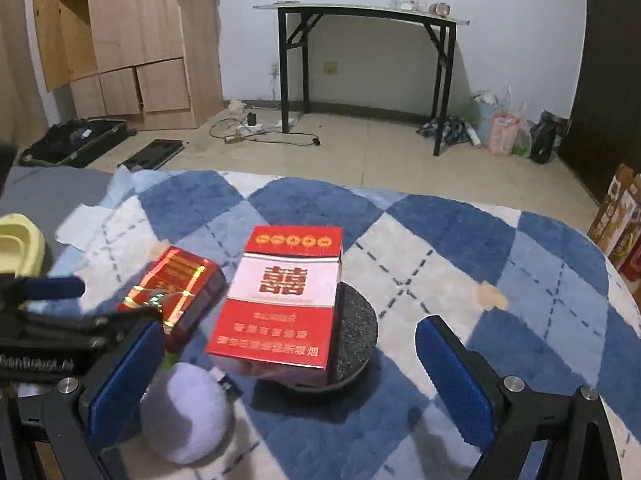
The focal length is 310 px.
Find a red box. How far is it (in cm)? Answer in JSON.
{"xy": [274, 327], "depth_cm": 15.0}
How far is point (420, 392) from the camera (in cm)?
18.0
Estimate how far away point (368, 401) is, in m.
0.18
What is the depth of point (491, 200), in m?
1.17
